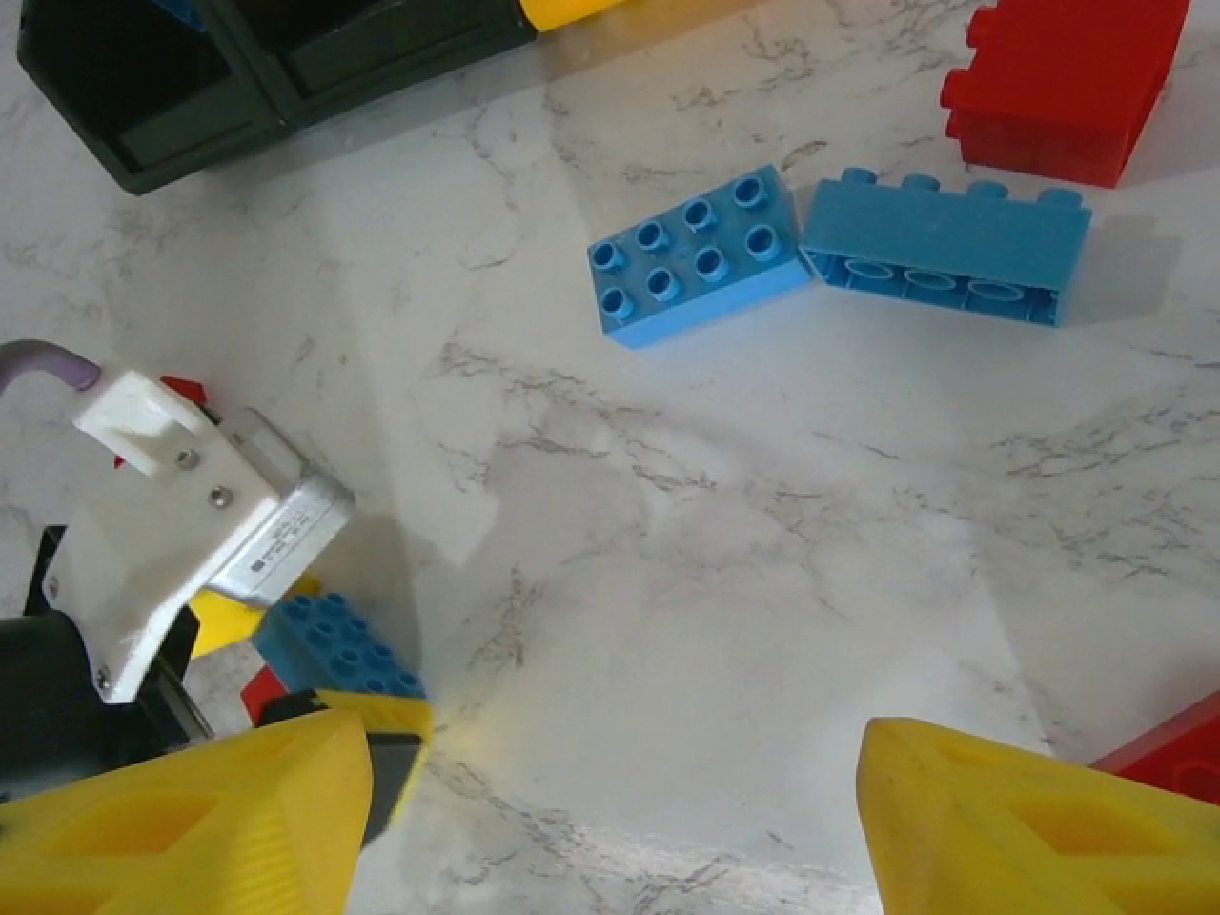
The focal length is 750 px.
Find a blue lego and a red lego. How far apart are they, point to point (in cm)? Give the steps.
Blue lego: at (984, 252), depth ≈ 17.4 cm
Red lego: at (1057, 94), depth ≈ 17.1 cm
Difference in the image plane ≈ 3.9 cm
Depth difference = 17.4 - 17.1 = 0.3 cm
Distance = √(difference in the image plane² + depth difference²) = √(3.9² + 0.3²) = 3.9 cm
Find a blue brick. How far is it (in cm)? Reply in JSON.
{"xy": [311, 639], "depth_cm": 26.8}
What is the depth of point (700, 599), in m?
0.23
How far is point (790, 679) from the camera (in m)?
0.21
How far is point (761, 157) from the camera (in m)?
0.24
